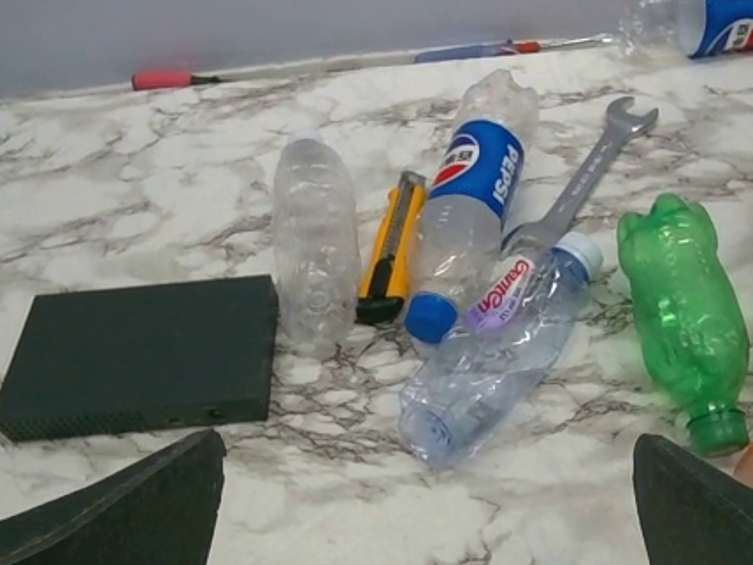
Q: Identify the smaller object in real life: the green cap at (720,432) or the bottle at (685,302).
A: The green cap
Q: Which way does the bottle have to go in the picture to reach the green cap at (720,432)? Up or down?
A: Down
Q: With the gripper camera fixed, should the green cap at (720,432) be shifted right or left to centre it horizontally?
A: Left
Q: left or right: which way should the bottle move to be centred horizontally in the shot?
A: Left
